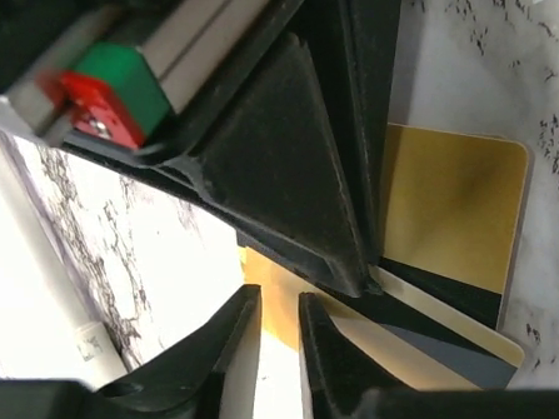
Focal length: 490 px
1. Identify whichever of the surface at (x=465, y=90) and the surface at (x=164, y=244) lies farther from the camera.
The surface at (x=164, y=244)
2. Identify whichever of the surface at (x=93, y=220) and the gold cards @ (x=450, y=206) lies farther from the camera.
The surface at (x=93, y=220)
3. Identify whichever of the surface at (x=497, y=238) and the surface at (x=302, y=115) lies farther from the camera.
The surface at (x=497, y=238)
